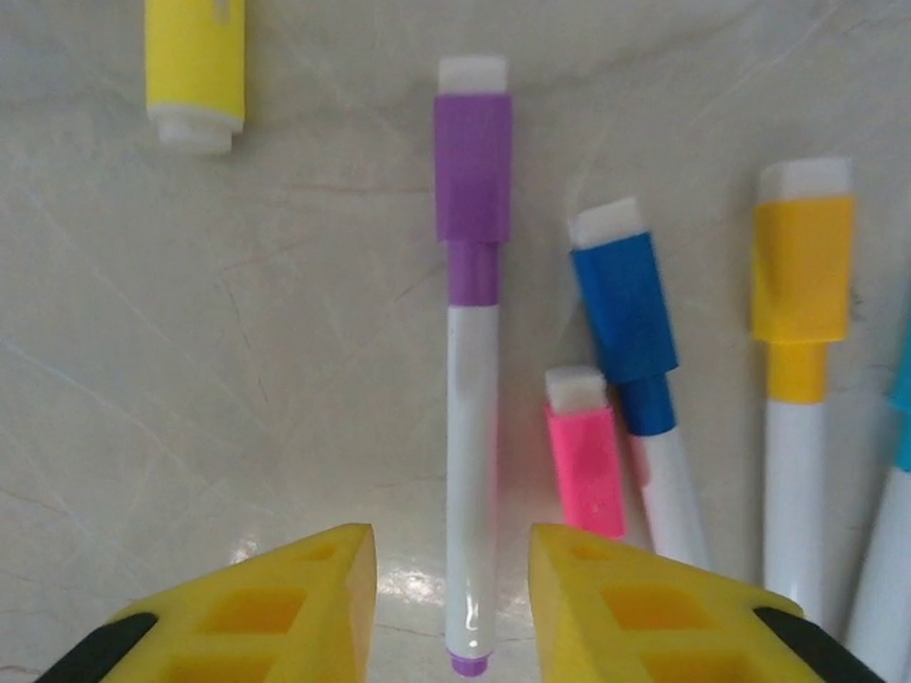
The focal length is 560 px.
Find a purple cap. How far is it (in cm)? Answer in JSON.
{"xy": [473, 124], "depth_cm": 9.1}
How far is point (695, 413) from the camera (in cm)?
10.7
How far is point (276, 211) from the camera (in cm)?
10.5
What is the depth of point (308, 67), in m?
0.101
